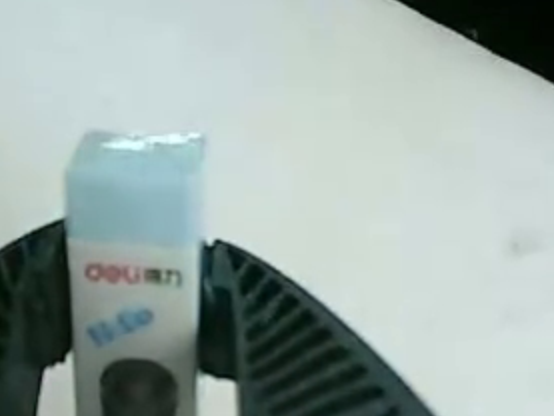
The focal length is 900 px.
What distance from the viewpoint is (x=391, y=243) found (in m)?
0.432

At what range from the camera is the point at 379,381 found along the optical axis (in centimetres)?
10.4

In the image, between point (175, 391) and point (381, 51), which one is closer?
point (175, 391)

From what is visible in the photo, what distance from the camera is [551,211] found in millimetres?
458

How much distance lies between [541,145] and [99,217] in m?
0.388

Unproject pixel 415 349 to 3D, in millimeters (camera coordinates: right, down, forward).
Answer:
(58, 60, 406)

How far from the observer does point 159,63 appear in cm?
46.2

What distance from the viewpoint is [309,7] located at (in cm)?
49.9

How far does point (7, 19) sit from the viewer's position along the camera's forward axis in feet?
1.506

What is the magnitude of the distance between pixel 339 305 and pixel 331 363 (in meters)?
0.305

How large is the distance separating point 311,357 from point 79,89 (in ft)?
1.182

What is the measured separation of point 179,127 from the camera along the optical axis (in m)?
0.443

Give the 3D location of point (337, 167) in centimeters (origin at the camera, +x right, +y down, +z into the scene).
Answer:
(2.9, -2.0, 44.8)

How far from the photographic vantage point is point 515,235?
447 millimetres

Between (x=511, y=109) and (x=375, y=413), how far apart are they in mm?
410

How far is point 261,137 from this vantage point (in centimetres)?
44.9

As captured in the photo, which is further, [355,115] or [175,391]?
[355,115]

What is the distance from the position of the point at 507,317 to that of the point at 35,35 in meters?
0.267

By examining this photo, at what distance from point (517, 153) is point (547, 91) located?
0.160 feet

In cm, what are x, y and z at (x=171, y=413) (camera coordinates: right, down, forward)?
(-1.6, 3.1, 14.0)
